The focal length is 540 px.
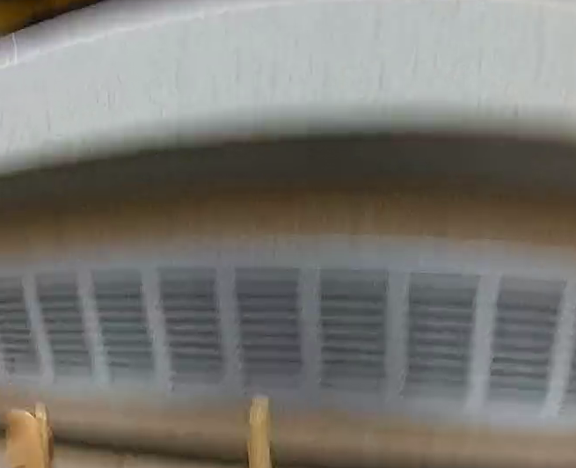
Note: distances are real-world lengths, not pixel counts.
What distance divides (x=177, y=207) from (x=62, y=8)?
1.121ft

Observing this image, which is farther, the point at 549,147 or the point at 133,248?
the point at 133,248

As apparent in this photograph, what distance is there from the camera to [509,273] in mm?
211

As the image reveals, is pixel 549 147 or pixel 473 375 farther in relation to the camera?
pixel 473 375

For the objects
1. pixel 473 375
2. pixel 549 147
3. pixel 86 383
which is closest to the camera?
pixel 549 147

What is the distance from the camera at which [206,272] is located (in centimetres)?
24.3

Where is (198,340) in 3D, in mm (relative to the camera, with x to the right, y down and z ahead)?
(-43, 50, 252)

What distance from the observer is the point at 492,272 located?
0.213 metres

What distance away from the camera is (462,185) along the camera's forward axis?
209 millimetres

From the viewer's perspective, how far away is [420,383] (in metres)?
0.231

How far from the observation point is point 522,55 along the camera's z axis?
6.69 inches

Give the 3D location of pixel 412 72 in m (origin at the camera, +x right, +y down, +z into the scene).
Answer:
(0.043, -0.058, 0.181)

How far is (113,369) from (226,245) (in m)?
0.096

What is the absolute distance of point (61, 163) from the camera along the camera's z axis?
23.2cm

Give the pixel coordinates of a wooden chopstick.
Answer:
(259,461)

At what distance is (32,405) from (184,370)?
11.3 cm

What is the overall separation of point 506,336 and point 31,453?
0.677 ft

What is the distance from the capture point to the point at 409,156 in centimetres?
21.2
